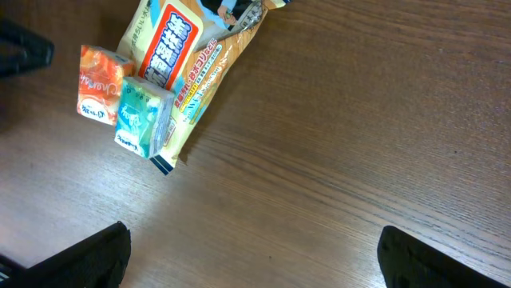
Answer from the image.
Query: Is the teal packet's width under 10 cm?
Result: yes
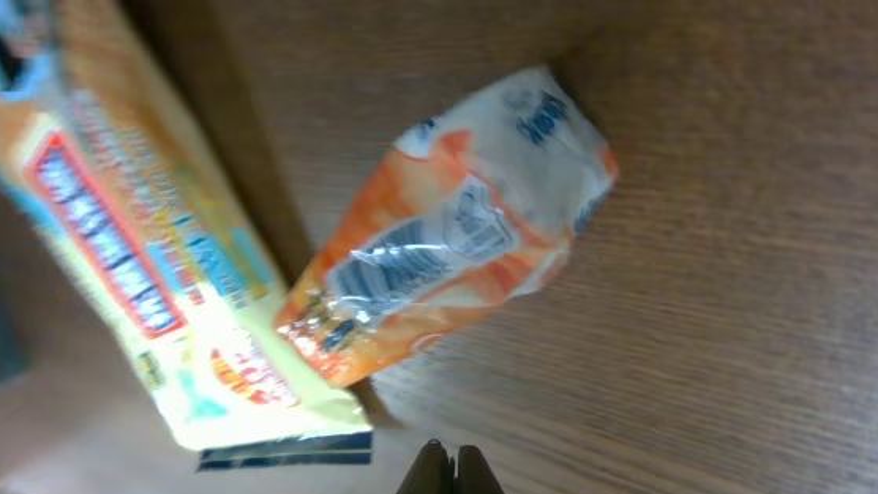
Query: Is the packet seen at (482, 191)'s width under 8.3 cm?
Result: yes
